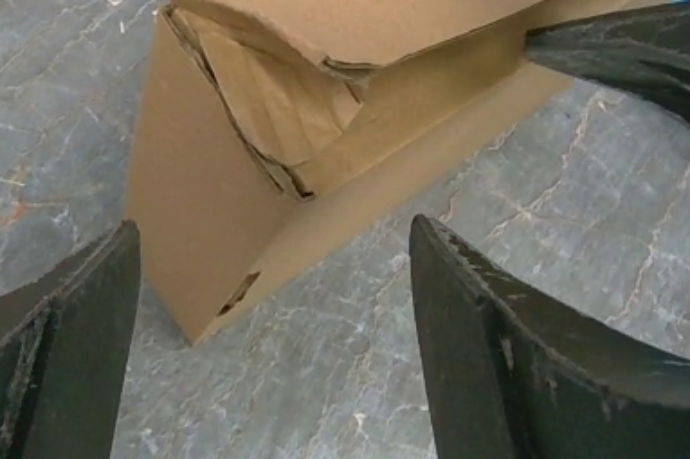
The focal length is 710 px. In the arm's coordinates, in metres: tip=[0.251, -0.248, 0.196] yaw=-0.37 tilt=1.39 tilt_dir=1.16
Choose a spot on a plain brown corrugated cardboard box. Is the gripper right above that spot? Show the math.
Plain brown corrugated cardboard box: at (334, 65)
Going straight down, the gripper lands at: (183, 392)
Gap right in the picture ≈ 0.008 m
Gap up in the picture ≈ 0.031 m
Picture right, in the arm's axes = (cos(yaw), sin(yaw)) = (cos(-0.37), sin(-0.37)) = (0.932, -0.362)
Picture up, in the arm's axes = (-sin(yaw), cos(yaw)) = (0.362, 0.932)
Move = gap right × picture right + gap up × picture up = 0.008 × (0.932, -0.362) + 0.031 × (0.362, 0.932) = (0.019, 0.026) m
Goal = tip + move = (0.251, -0.248) + (0.019, 0.026) = (0.270, -0.222) m
Length of the move = √(0.019² + 0.026²) = 0.032 m
Lined up (within 0.02 m)? 0.032 ≥ 0.02, so no
